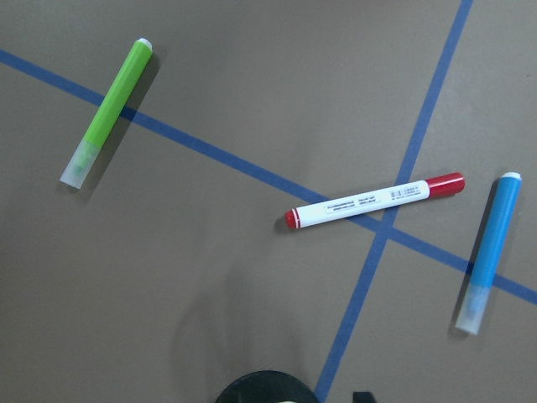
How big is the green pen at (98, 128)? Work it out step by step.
Actual size ~ 12.7 cm
Edges: (69, 184), (146, 40)
Size in pixels = sqrt((146 - 69)**2 + (184 - 40)**2) = 163 px
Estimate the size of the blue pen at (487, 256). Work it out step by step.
Actual size ~ 12.7 cm
Edges: (466, 330), (513, 172)
Size in pixels = sqrt((513 - 466)**2 + (330 - 172)**2) = 165 px
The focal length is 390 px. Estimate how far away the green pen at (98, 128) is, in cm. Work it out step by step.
Distance from the camera = focal length * actual size / size in pixels = 390 * 12.7 / 163 = 30.4 cm
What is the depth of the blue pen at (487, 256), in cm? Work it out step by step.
Distance from the camera = focal length * actual size / size in pixels = 390 * 12.7 / 165 = 30.0 cm
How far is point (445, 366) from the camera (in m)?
0.27
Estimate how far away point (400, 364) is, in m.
0.27
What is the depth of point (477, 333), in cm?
27.9
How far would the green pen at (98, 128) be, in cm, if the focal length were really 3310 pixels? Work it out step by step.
Distance from the camera = focal length * actual size / size in pixels = 3310 * 12.7 / 163 = 257.9 cm
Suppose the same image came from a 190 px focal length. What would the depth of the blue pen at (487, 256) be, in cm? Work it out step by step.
Distance from the camera = focal length * actual size / size in pixels = 190 * 12.7 / 165 = 14.6 cm
